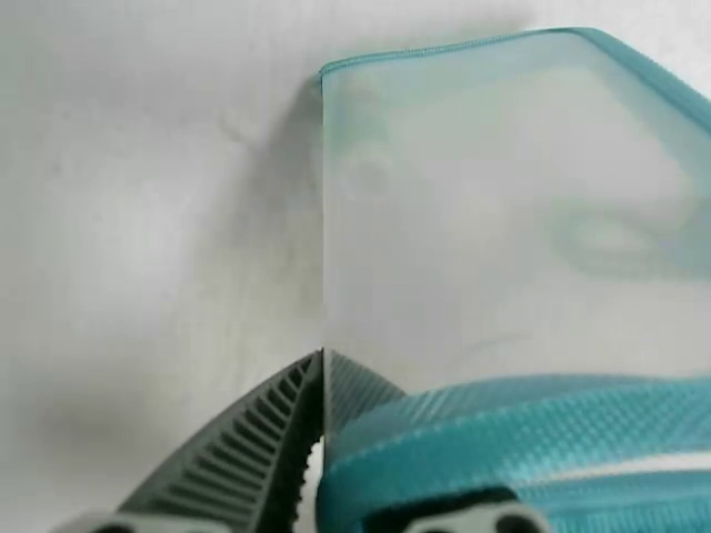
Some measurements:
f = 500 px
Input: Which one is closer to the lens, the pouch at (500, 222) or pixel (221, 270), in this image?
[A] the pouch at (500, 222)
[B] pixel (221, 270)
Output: A
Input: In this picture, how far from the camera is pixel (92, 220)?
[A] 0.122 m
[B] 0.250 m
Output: B
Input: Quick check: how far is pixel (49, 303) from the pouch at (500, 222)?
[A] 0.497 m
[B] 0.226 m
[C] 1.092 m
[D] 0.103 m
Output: B
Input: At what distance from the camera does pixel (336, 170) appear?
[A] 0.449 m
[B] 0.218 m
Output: B
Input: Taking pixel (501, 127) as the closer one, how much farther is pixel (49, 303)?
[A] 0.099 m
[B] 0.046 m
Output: B
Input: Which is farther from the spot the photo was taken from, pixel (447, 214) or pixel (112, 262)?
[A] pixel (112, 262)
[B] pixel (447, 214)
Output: A
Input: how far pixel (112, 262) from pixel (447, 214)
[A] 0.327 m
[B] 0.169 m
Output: B
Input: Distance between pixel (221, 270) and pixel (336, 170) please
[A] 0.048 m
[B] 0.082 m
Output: B
